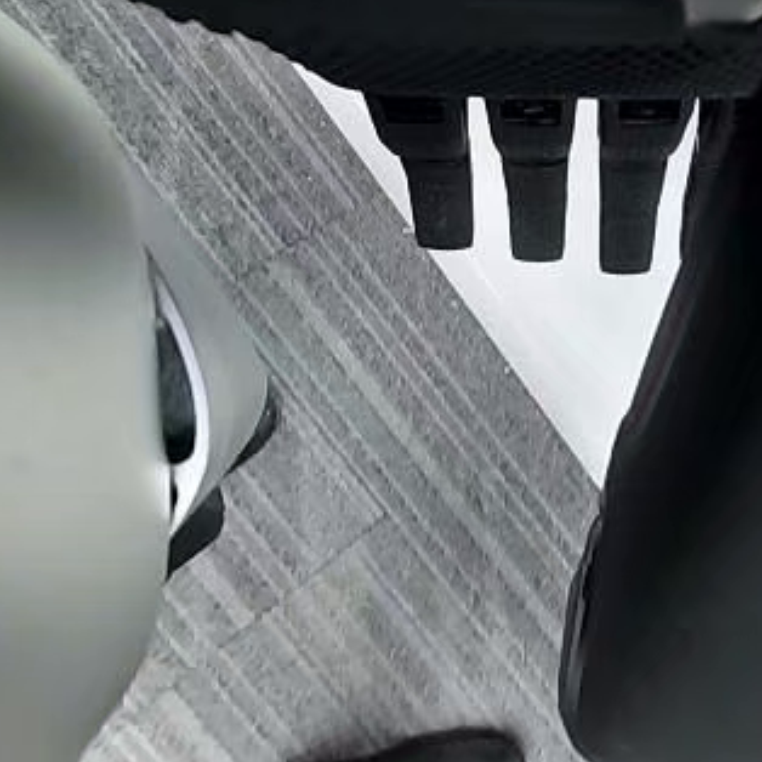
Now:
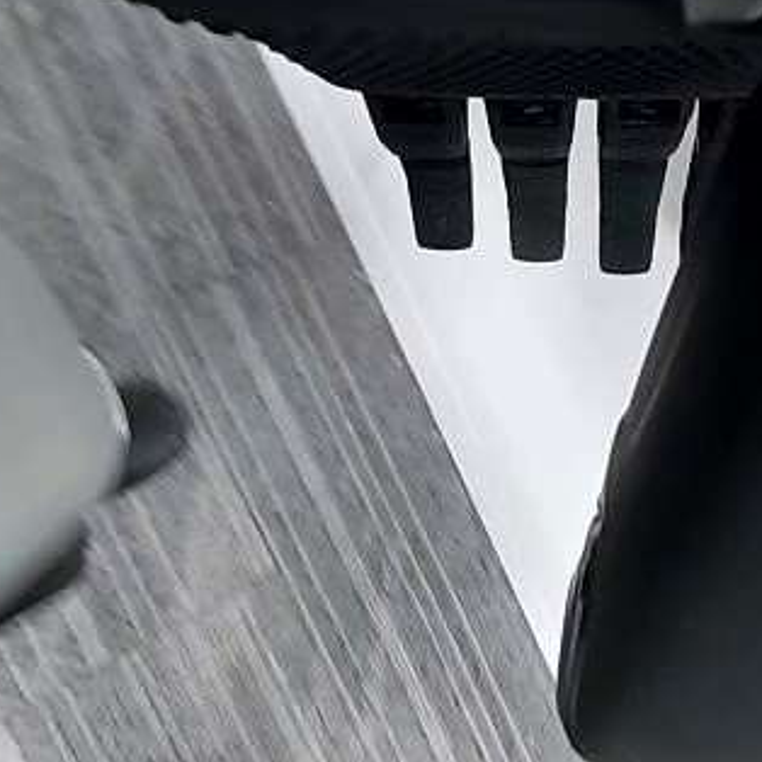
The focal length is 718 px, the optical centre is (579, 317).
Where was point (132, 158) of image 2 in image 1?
[169, 158]
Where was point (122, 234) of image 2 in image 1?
[177, 231]
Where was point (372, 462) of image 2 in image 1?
[451, 404]
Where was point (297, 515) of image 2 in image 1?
[393, 464]
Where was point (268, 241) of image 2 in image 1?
[311, 213]
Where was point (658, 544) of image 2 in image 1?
on the gripper
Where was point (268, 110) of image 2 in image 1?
[283, 86]
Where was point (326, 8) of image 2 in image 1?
on the gripper
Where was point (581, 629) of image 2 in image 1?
on the gripper
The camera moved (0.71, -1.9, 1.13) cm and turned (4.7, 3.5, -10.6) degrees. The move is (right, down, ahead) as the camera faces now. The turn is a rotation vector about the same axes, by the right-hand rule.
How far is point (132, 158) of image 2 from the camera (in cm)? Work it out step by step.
In image 1: (169, 158)
Lens distortion: small
Without the rotation = (169, 158) rotated by (-4.7, -3.5, 10.6) degrees = (150, 136)
Disparity in y = 136 - 158 = -22 px
Pixels from centre = 136 - 317 = -181 px
Depth = (focal length × move down - pixels from centre × move ahead) / disparity = (718 × (-1.9) - (-181) × 1.13) / (-22) = (-1364.2 - (-204.53)) / (-22) = -1159.67 / (-22) = 52.7 cm
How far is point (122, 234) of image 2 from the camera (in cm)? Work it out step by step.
In image 1: (177, 231)
Lens distortion: small
Without the rotation = (177, 231) rotated by (-4.7, -3.5, 10.6) degrees = (140, 210)
Disparity in y = 210 - 234 = -24 px
Pixels from centre = 210 - 317 = -107 px
Depth = (focal length × move down - pixels from centre × move ahead) / disparity = (718 × (-1.9) - (-107) × 1.13) / (-24) = (-1364.2 - (-120.91)) / (-24) = -1243.29 / (-24) = 51.8 cm
